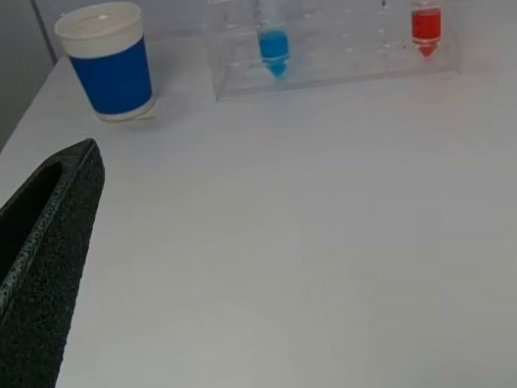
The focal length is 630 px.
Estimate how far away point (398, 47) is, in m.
0.62
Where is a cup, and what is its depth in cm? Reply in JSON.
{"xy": [95, 29], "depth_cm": 56.8}
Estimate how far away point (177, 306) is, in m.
0.40
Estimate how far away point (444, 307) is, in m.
0.38
